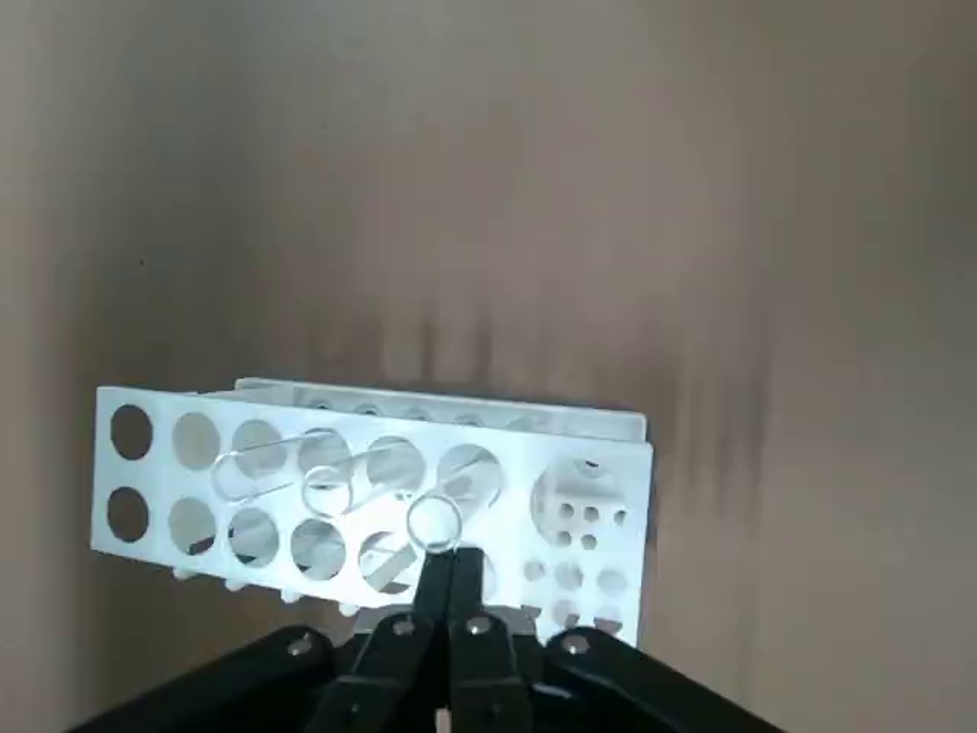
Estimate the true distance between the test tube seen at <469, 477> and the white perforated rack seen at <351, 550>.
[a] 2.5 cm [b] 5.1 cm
[b] 5.1 cm
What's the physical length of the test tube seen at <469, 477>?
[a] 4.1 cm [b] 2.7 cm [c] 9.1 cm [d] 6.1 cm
[a] 4.1 cm
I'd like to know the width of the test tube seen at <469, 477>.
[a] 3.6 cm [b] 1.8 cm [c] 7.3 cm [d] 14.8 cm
[b] 1.8 cm
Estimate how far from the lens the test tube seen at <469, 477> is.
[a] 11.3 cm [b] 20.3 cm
[b] 20.3 cm
